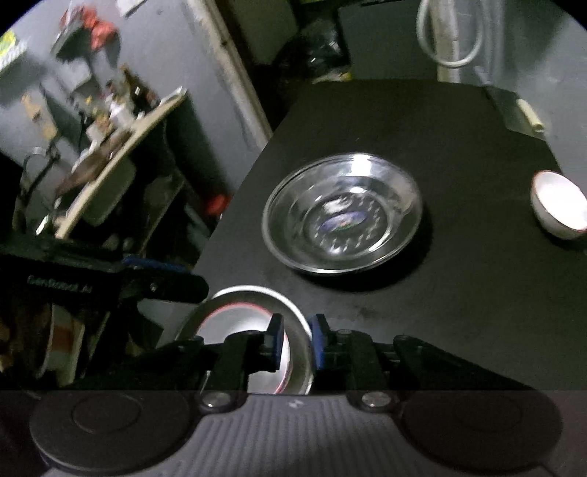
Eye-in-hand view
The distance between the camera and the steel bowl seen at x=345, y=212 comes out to 11.5 inches.
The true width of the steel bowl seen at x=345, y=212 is 6.4 inches.
